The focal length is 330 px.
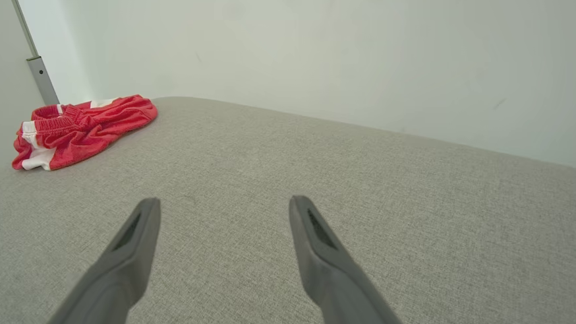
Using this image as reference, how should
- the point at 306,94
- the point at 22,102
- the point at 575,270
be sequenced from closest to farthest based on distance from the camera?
the point at 575,270, the point at 306,94, the point at 22,102

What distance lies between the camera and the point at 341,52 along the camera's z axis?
598mm

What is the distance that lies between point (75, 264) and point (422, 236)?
266mm

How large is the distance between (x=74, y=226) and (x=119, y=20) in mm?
765

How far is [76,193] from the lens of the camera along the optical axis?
30.3 centimetres

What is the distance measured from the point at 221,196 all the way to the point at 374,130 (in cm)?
22.8

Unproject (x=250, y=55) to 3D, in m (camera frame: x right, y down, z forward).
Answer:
(-0.080, -0.219, 0.685)

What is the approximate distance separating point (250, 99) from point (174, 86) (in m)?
0.244

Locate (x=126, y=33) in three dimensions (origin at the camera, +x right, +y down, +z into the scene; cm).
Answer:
(-43.1, -34.8, 84.3)

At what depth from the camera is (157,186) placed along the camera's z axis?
0.991ft

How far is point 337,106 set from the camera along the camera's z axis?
0.638m

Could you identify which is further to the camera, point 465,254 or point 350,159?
point 350,159

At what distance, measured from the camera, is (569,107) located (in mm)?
482

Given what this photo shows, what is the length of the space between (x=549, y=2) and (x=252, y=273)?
1.632 feet

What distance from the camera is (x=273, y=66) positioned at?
0.672 metres

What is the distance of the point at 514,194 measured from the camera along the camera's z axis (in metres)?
0.291

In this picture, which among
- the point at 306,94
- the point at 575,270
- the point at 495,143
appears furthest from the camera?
the point at 306,94

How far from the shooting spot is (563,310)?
0.631 ft

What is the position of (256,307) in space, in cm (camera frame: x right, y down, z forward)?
(-1.9, 9.1, 19.2)

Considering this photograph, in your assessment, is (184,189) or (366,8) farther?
(366,8)

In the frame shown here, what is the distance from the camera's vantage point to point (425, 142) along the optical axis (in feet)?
1.278

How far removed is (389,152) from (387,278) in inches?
6.97

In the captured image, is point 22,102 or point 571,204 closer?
point 571,204
